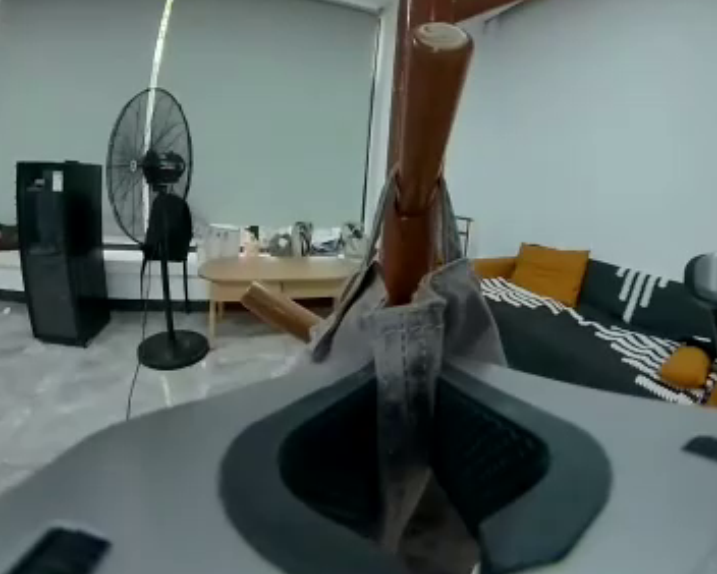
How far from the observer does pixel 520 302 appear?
1.720m

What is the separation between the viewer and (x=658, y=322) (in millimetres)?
1220

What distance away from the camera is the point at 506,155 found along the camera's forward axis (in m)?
2.234

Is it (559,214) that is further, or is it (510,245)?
(510,245)

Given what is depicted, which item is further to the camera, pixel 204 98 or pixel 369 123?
pixel 369 123

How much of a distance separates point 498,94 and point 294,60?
1818mm

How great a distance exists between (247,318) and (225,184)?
1.026 m

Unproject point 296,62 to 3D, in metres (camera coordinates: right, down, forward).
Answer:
(-0.554, -1.745, 2.012)

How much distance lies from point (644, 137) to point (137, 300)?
11.510 ft

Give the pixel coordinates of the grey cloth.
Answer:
(408,359)

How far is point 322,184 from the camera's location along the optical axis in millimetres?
2446

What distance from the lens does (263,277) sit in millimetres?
1811

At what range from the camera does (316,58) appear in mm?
2041

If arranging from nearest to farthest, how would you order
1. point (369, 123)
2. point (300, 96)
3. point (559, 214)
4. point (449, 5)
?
point (449, 5)
point (559, 214)
point (300, 96)
point (369, 123)

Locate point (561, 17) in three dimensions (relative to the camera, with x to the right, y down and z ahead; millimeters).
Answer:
(1504, -1962, 1406)

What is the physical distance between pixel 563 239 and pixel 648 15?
1622 millimetres

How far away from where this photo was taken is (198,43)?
1754mm

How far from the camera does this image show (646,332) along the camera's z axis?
48.98 inches
